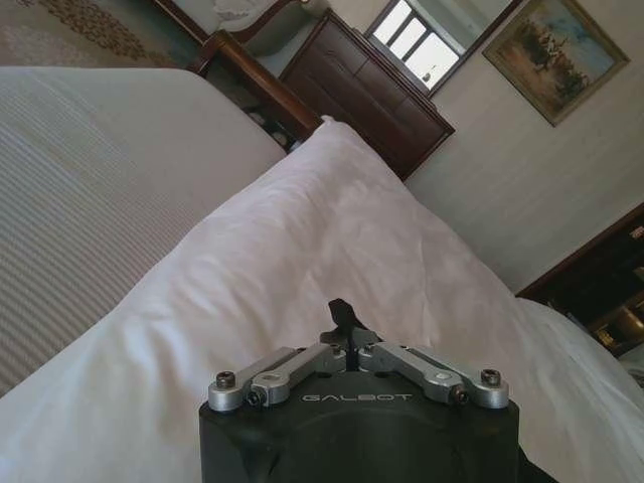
Input: The white duvet seen at column 332, row 231: less than 30 centimetres from camera?
Output: no
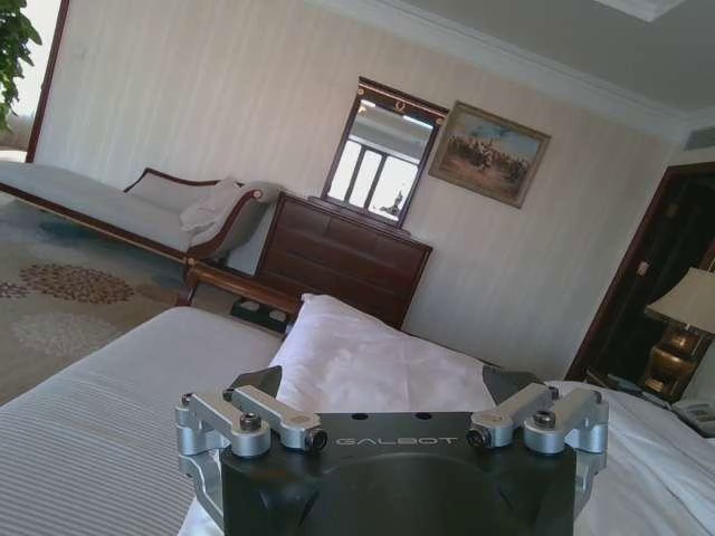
Input: The spot at column 355, row 233: less than 520 centimetres from camera?
Output: yes
